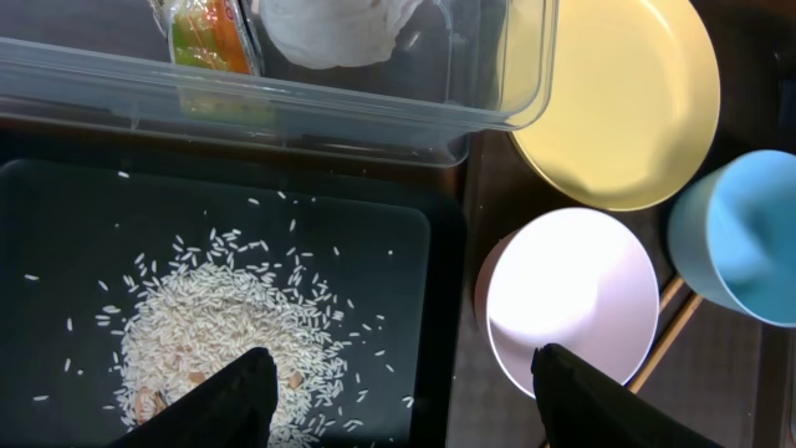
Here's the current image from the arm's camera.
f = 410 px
Relative to the gripper, how far over to the left or right is the white bowl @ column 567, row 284?
Options: 12 centimetres to the right | 12 centimetres to the left

12 centimetres to the right

Relative to the gripper, how far over to the left or right is the yellow plate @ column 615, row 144?
Options: 16 centimetres to the left | 16 centimetres to the right

16 centimetres to the right

Relative to the gripper, how far over to the left or right is the black tray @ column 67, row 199?
Options: 18 centimetres to the right | 18 centimetres to the left

18 centimetres to the left

Tell me the along-axis distance from the gripper's tips to the yellow plate.
Options: 6 centimetres | 11 centimetres | 47 centimetres | 23 centimetres

23 centimetres

Tell me whether the jaws would still fall short of the white bowl once pushed 13 centimetres along their axis.
Options: Yes | No

Yes

